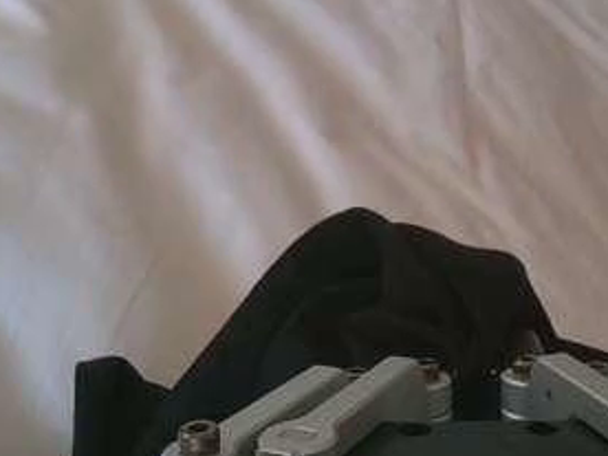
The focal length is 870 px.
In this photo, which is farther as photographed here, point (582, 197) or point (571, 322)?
point (582, 197)

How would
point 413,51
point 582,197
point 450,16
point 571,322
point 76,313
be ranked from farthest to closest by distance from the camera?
1. point 450,16
2. point 413,51
3. point 582,197
4. point 571,322
5. point 76,313

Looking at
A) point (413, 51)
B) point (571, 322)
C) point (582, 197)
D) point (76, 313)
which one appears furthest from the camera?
point (413, 51)

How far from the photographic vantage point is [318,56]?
0.45 meters

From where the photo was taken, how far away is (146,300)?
0.956ft

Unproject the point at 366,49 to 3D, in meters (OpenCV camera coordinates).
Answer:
(0.035, -0.099, 0.475)

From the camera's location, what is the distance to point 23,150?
1.040 feet

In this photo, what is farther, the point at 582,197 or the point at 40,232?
the point at 582,197

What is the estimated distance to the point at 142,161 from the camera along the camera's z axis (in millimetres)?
340

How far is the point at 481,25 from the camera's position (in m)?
0.55

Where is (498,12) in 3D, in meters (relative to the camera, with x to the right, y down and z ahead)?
(0.136, -0.150, 0.584)

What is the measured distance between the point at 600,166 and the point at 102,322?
31.5 cm

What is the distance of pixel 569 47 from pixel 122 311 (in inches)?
17.02

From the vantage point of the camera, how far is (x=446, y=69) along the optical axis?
486 mm

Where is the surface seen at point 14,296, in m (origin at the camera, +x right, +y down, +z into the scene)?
(-0.085, 0.020, 0.273)

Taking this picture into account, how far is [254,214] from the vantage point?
34.1 cm

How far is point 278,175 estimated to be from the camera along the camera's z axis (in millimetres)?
365

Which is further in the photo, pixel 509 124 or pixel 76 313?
pixel 509 124

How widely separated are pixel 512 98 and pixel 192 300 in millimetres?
269

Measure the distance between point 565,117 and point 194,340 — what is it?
0.31 metres

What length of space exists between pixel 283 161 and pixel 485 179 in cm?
10.8

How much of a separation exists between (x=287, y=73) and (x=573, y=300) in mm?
176

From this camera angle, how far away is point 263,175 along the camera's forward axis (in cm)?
36.1
